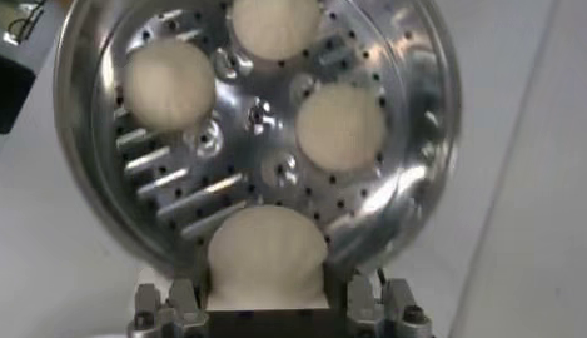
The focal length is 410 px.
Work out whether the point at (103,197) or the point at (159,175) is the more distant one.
point at (159,175)

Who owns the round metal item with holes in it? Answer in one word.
Unknown

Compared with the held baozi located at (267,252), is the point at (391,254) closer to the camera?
no

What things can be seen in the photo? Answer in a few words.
Pale buns, metal steamer, gripper, white surface

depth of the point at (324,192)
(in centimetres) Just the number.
36.7

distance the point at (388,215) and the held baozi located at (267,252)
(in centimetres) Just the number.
15.0

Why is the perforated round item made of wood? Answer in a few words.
It's shiny metal, not wood

